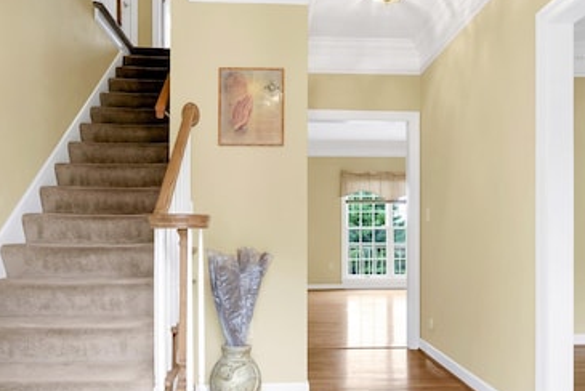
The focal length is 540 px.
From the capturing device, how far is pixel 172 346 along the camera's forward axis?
8.42ft

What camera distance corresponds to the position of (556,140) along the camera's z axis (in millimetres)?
2593

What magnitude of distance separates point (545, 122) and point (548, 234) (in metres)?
0.54

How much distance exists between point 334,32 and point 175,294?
2767 millimetres

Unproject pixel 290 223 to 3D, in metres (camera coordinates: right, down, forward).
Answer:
(-0.01, 0.18, 3.39)

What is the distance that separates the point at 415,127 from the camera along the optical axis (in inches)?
191

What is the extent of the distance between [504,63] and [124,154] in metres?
2.73

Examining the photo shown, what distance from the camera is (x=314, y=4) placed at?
4.03m

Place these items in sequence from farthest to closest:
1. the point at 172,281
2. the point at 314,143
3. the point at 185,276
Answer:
the point at 314,143, the point at 172,281, the point at 185,276

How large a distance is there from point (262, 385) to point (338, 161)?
285 inches

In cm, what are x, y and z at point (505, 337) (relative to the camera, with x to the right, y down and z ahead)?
(122, 81, 298)

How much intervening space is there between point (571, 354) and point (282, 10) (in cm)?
257

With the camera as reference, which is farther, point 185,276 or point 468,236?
point 468,236

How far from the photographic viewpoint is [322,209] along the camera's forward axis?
10.1 metres

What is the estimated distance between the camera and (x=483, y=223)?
3.39 metres

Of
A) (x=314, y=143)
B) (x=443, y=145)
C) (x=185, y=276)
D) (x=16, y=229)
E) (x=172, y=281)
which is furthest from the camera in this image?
(x=314, y=143)

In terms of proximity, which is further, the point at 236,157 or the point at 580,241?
the point at 580,241

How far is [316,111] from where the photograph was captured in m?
4.75

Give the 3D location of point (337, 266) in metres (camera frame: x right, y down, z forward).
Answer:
(0.85, 1.35, 10.00)

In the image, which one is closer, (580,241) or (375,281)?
(580,241)

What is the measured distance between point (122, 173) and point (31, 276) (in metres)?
1.03

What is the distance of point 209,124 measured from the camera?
3.43 metres

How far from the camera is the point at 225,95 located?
3.44 m
